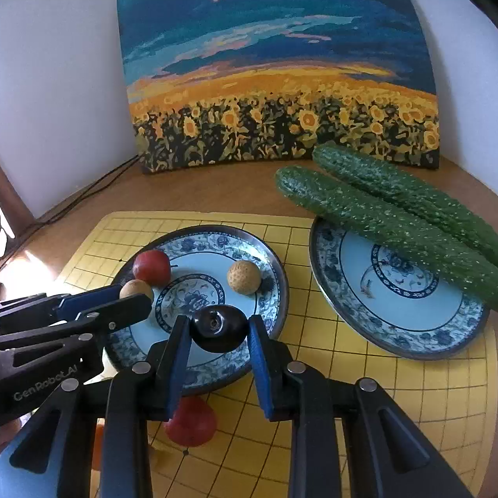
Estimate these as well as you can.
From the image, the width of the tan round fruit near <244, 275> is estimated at 2.4 cm.
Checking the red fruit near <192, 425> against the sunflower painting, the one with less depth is the red fruit.
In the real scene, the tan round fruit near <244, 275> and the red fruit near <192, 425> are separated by 10.1 cm, point to point.
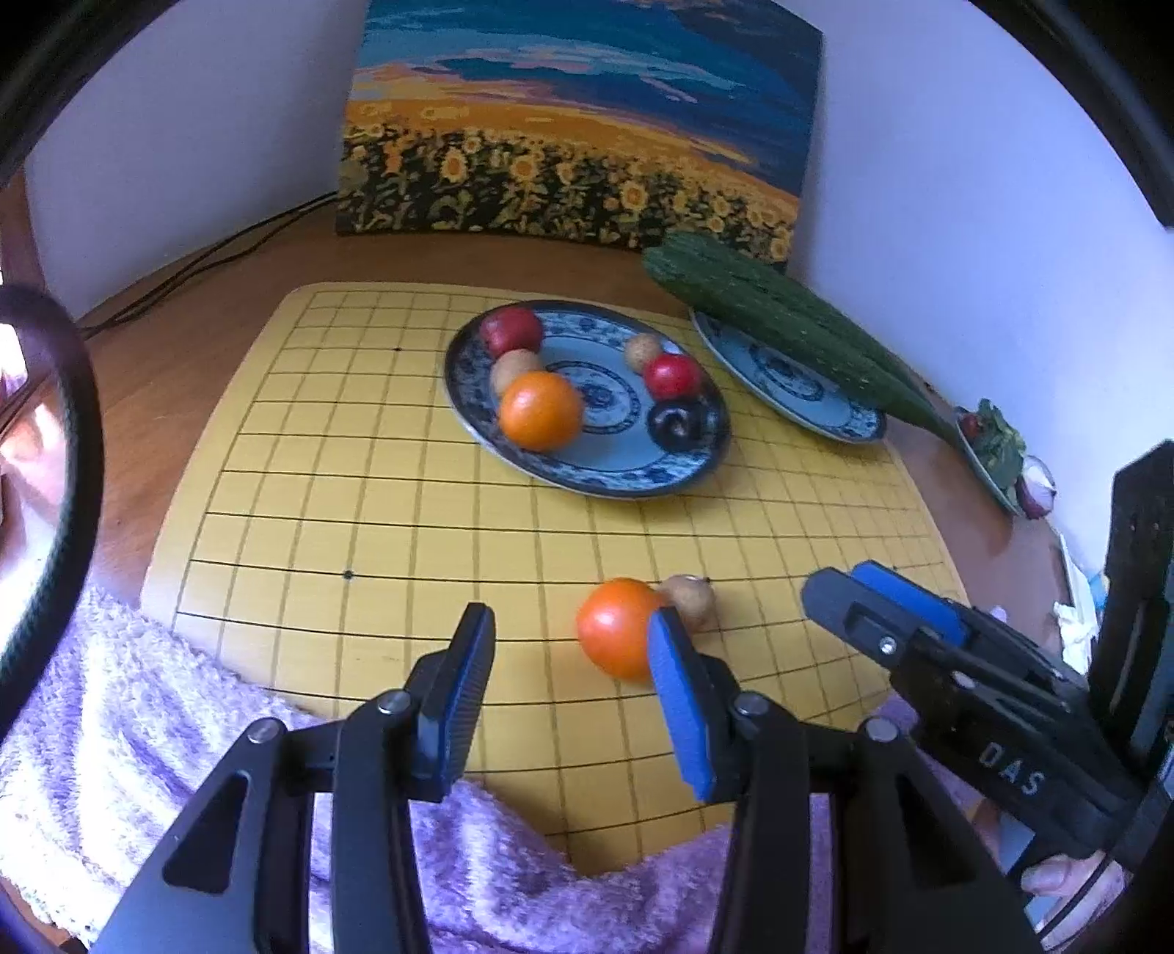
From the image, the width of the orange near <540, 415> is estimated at 3.3 cm.
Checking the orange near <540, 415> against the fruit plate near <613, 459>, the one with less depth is the orange.
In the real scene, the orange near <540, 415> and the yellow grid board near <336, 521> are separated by 9.0 cm, point to point.
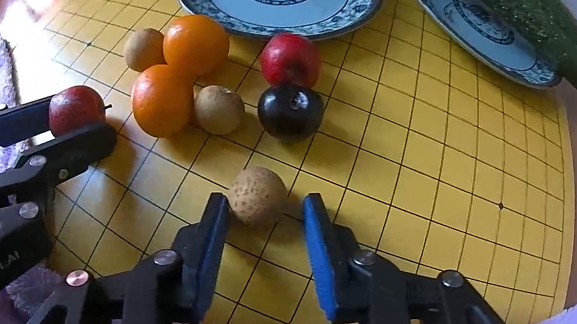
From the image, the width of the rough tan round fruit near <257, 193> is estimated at 2.2 cm.
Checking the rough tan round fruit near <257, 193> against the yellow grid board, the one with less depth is the rough tan round fruit.
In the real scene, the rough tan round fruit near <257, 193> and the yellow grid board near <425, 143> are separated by 9.7 cm, point to point.
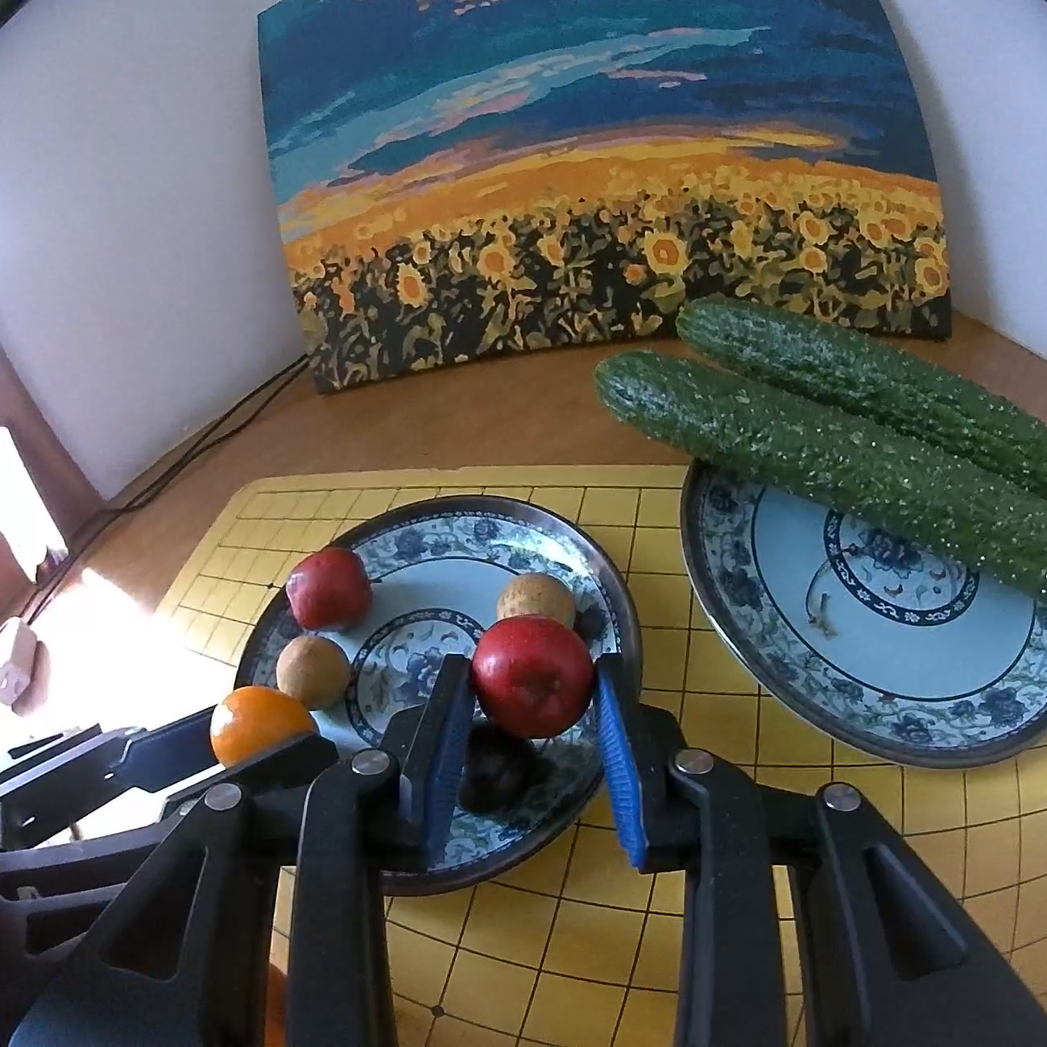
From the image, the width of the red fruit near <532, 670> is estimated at 2.8 cm.
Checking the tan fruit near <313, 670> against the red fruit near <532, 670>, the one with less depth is the red fruit.
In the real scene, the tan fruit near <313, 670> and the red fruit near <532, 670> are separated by 8.3 cm, point to point.
